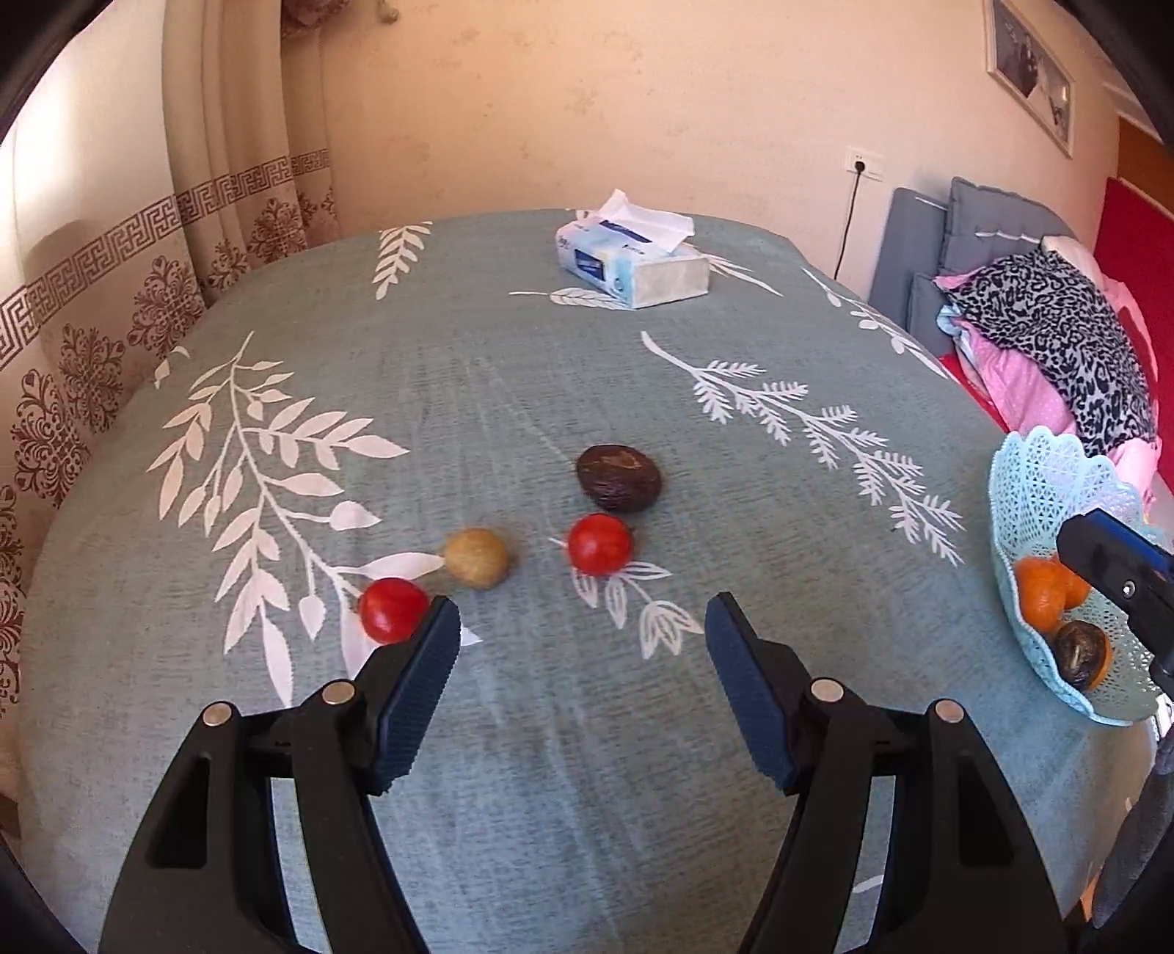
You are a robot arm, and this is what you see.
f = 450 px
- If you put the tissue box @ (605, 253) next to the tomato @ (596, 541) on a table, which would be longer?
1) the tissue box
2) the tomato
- 1
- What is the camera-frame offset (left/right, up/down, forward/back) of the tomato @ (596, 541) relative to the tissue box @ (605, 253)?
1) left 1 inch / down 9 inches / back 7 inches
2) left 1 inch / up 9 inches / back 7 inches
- 1
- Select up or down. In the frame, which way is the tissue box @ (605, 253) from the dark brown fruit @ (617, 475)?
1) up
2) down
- 1
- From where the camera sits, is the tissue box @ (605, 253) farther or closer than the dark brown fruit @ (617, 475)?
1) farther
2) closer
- 1
